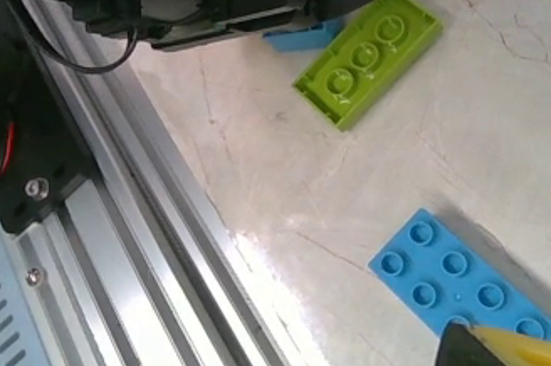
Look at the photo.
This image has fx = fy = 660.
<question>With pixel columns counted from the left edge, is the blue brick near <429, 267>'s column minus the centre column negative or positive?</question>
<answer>positive</answer>
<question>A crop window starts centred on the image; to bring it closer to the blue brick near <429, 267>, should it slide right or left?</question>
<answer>right</answer>
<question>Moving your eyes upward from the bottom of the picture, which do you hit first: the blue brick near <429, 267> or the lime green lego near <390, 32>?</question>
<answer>the blue brick</answer>
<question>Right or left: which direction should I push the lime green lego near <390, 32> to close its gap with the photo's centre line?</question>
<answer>left</answer>
